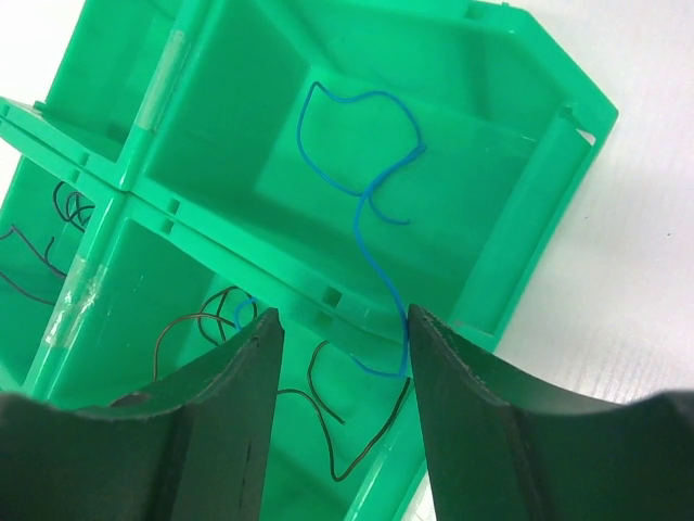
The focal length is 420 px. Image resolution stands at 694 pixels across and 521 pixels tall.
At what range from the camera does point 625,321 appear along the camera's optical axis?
0.19 metres

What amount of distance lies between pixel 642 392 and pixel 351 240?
0.15 m

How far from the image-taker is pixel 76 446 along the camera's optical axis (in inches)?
1.71

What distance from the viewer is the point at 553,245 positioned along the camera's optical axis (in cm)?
20.2

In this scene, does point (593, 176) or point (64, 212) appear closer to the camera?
point (593, 176)

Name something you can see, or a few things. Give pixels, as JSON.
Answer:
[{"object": "blue cable", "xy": [365, 195]}]

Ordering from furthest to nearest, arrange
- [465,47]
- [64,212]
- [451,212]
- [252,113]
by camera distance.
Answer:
1. [64,212]
2. [252,113]
3. [451,212]
4. [465,47]

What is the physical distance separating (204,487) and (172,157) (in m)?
0.18

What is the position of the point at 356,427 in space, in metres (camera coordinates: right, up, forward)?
(0.004, -0.086, 0.227)

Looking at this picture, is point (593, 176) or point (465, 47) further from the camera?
point (593, 176)

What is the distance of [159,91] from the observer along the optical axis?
205 millimetres

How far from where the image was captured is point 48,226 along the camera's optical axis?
0.30 metres

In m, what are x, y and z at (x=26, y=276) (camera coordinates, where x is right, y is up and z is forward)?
(-0.224, -0.007, 0.291)

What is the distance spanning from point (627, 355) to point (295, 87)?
22.8cm

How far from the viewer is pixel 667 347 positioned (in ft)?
0.59

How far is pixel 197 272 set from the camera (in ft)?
0.85

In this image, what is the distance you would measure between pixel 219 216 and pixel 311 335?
3.64 inches

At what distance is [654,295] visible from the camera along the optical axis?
18.4cm
